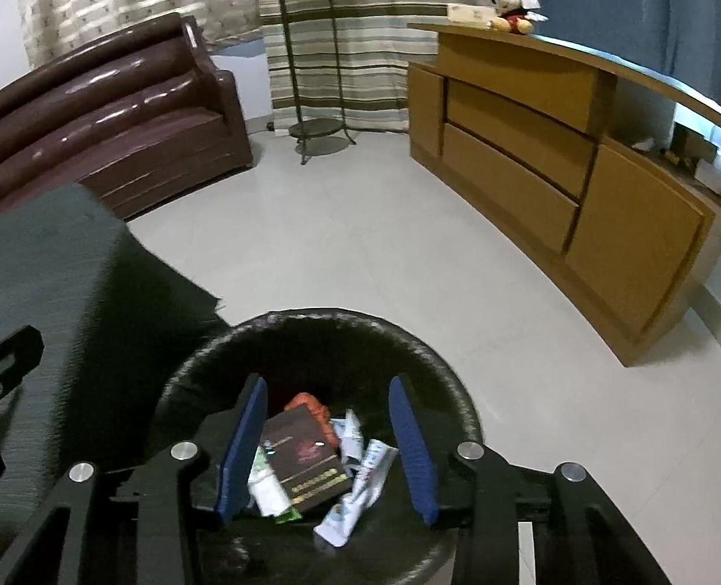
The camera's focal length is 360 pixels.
the depth at the dark brown box located at (306, 456), in inches?

Around 10.5 inches.

What depth does the camera see the spot at pixel (429, 38) at, in inches?

Close to 55.0 inches.

If you stretched a string from the black-lined trash bin located at (443, 378) straight to the dark brown box located at (306, 456), how long would it be, in inches?

About 5.0 inches.

Please tell me the depth of the black-lined trash bin located at (443, 378) as seen from the camera. Answer in inches.

Depth: 9.8 inches.

